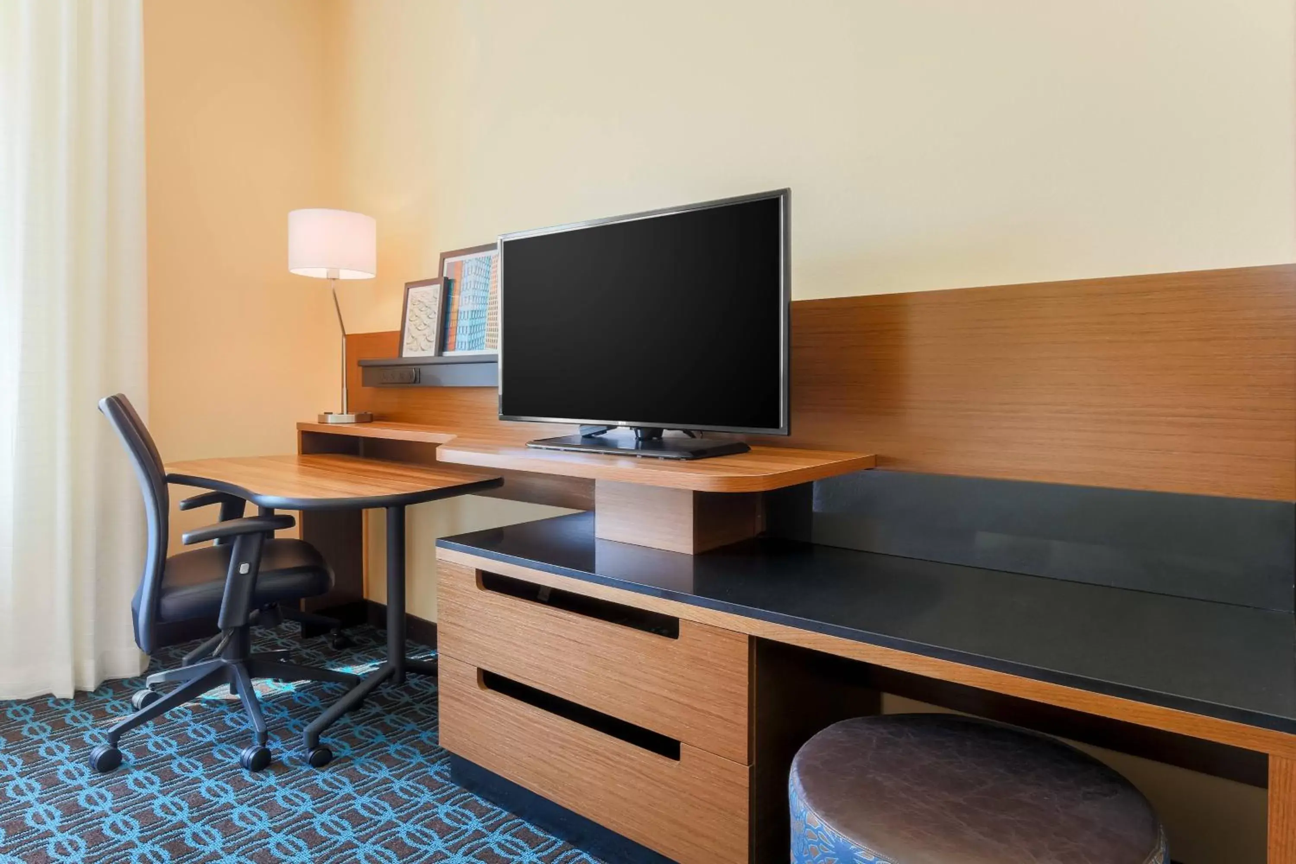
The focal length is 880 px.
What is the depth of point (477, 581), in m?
1.838
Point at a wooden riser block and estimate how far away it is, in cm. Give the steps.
Position in the image: (674, 516)
Endpoints: (594, 512), (763, 521)
Apparent size = √((763 - 594)² + (521 - 512)²) = 169 px
Physical size ≈ 34.8 cm
Distance from the camera = focal length · physical size / apparent size = 880 · 34.8 / 169 = 181.2 cm
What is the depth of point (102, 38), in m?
2.489
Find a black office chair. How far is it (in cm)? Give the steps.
Position in the image: (211, 593)
Endpoints: (123, 397), (245, 767)
Apparent size = √((245 - 123)² + (767 - 397)²) = 390 px
Physical size ≈ 93.3 cm
Distance from the camera = focal length · physical size / apparent size = 880 · 93.3 / 390 = 210.5 cm
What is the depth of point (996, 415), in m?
1.615
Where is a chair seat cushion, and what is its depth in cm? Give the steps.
Position in the image: (213, 567)
Endpoints: (135, 596), (327, 565)
Apparent size = √((327 - 135)² + (596 - 565)²) = 194 px
Physical size ≈ 48.1 cm
Distance from the camera = focal length · physical size / apparent size = 880 · 48.1 / 194 = 218.2 cm
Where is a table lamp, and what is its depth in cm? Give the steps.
Position in the image: (335, 262)
Endpoints: (327, 210), (350, 423)
Apparent size = √((350 - 327)² + (423 - 210)²) = 214 px
Physical size ≈ 65.3 cm
Distance from the camera = focal length · physical size / apparent size = 880 · 65.3 / 214 = 268.5 cm
